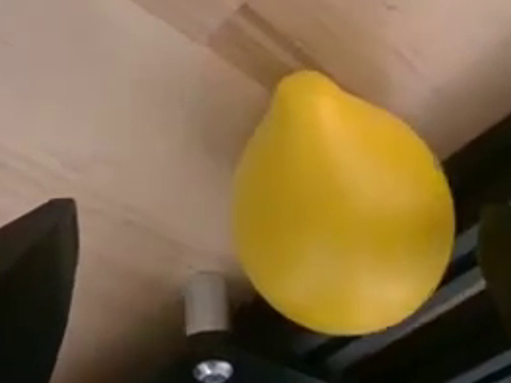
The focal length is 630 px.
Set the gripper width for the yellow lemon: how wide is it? ~1.8 in
